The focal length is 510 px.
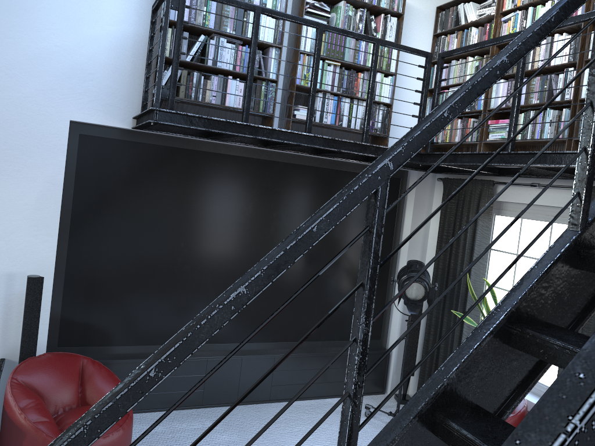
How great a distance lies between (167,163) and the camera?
14.7 ft

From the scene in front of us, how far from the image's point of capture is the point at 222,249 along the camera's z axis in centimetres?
475

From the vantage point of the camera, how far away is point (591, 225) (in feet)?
3.83

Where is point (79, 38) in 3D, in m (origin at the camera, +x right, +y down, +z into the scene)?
(-1.69, -1.28, 4.01)

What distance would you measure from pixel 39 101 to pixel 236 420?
123 inches

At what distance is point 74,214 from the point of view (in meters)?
4.20

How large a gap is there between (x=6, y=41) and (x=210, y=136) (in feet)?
5.43

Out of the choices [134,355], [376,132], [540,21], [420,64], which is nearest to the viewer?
[540,21]

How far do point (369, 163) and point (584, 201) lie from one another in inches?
157

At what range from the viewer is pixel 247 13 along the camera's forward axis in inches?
168

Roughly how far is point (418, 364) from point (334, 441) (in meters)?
3.79

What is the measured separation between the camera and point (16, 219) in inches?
155

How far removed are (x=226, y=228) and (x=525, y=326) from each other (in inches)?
151

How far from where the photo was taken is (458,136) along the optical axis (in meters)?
4.94

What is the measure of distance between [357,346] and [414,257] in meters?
4.74

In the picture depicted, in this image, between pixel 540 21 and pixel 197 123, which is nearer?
pixel 540 21

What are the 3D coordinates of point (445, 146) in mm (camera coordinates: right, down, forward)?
(1498, -571, 5216)

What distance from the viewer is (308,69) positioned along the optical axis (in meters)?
4.53

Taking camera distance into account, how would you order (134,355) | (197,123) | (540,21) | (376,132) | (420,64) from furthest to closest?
(420,64) > (376,132) > (134,355) > (197,123) > (540,21)

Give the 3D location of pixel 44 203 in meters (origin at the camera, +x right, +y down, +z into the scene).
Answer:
(-1.96, 0.01, 4.00)

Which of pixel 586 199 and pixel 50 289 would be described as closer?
pixel 586 199

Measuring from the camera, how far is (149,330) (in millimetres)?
4530

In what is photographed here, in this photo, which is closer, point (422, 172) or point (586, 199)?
point (586, 199)
